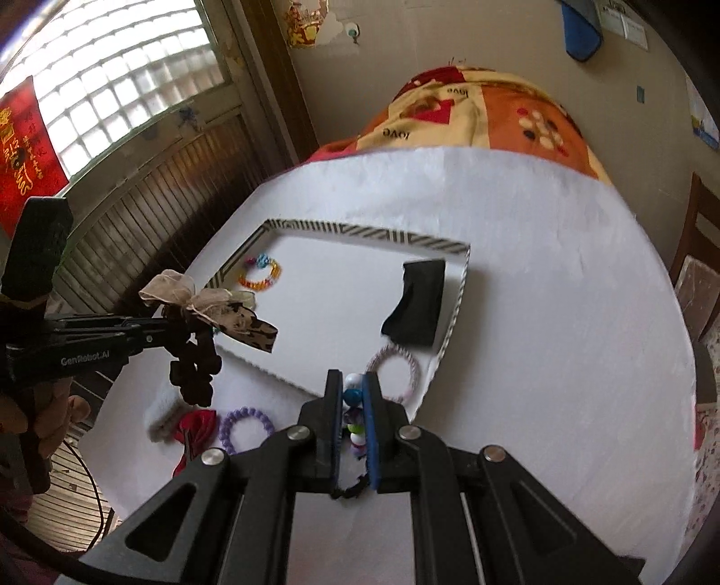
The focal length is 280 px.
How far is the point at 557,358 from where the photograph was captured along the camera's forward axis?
8.85 inches

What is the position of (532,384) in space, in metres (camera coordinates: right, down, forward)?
(0.181, 0.075, 0.219)

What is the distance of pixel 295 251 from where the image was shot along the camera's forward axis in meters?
0.42

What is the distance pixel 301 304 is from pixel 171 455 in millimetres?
258

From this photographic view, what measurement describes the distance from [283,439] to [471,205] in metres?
0.41

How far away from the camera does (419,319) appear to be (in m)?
0.26

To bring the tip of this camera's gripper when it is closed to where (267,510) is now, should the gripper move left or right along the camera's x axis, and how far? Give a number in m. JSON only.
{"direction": "left", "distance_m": 0.019}

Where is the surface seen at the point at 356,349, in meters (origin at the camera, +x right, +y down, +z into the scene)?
(0.009, 0.044, 0.290)

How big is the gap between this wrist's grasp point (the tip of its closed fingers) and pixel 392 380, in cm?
14.0

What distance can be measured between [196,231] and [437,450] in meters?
0.68

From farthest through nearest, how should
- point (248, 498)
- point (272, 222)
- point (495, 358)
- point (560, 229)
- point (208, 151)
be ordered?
point (208, 151)
point (272, 222)
point (560, 229)
point (495, 358)
point (248, 498)

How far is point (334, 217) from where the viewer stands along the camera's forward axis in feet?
1.49

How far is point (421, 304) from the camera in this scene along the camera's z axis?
268 millimetres

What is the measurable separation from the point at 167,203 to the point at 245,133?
30.5 centimetres

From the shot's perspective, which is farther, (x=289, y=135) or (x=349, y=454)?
(x=289, y=135)

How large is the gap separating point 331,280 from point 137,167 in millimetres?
474

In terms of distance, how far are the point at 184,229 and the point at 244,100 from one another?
0.40 m

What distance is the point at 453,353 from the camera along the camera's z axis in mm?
262

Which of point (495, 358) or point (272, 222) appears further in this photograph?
point (272, 222)

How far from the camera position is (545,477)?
162mm

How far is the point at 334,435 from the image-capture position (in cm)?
8.1

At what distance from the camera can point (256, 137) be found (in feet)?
2.14

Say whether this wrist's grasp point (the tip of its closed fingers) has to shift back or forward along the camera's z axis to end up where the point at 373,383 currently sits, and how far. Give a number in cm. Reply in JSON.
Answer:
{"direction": "back", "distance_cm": 2.0}

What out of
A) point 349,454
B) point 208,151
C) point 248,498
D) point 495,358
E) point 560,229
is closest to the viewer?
point 248,498

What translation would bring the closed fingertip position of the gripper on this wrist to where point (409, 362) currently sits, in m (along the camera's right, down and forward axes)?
(0.059, 0.017, 0.131)

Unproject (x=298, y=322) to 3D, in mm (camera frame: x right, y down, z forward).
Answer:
(-60, 18, 330)

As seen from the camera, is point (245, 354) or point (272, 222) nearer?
point (245, 354)
